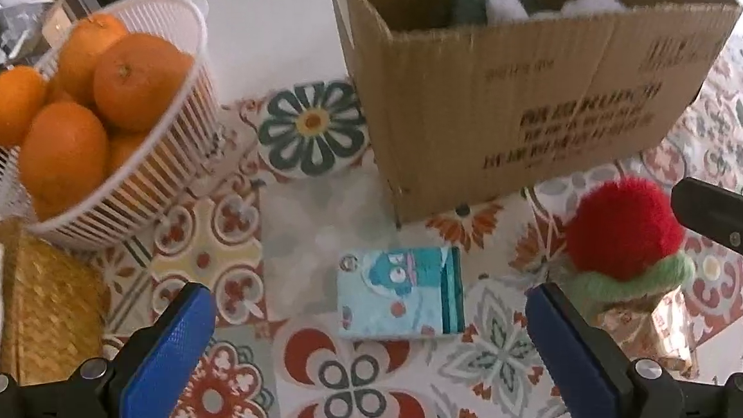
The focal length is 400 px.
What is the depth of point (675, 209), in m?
0.118
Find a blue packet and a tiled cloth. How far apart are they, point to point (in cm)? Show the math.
Blue packet: pixel (401, 290), depth ≈ 21.2 cm
Tiled cloth: pixel (356, 396), depth ≈ 20.9 cm
Offset across the image ≈ 7.2 cm
Depth offset = 21.2 − 20.9 = 0.3 cm
Straight-line distance = √(offset across the image² + depth offset²) = √(7.2² + 0.3²) = 7.2 cm
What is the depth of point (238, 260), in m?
0.259
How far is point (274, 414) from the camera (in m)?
0.206
